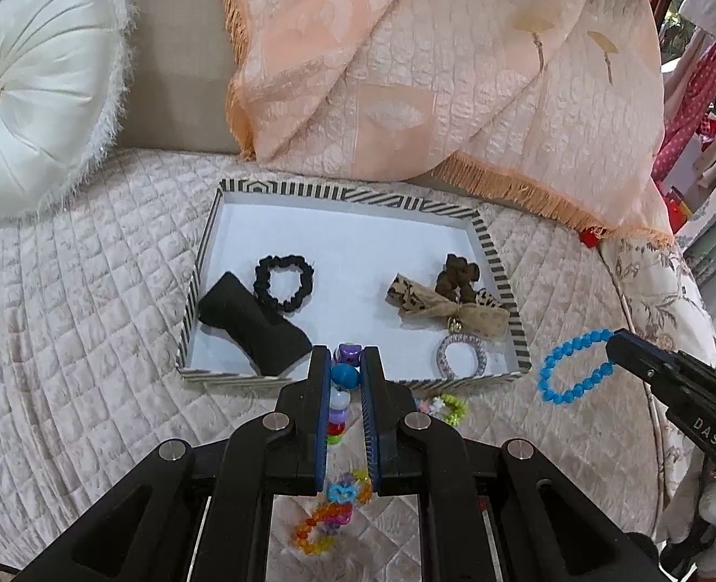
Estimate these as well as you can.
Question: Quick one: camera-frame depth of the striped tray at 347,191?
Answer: ~380 mm.

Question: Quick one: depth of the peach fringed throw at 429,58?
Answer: ~337 mm.

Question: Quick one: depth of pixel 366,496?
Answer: ~232 mm.

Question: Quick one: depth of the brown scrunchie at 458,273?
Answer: ~358 mm.

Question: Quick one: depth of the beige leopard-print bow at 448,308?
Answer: ~327 mm.

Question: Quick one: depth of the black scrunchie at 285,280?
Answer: ~331 mm.

